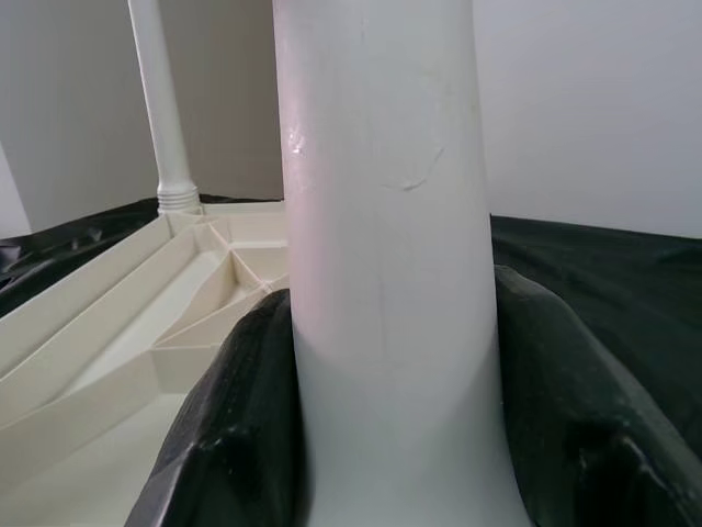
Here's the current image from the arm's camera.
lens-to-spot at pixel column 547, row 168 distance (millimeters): 464
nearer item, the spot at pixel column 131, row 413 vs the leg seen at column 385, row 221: leg seen at column 385, row 221
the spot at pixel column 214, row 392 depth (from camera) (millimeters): 61
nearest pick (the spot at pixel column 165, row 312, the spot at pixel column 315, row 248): spot at pixel column 315, row 248
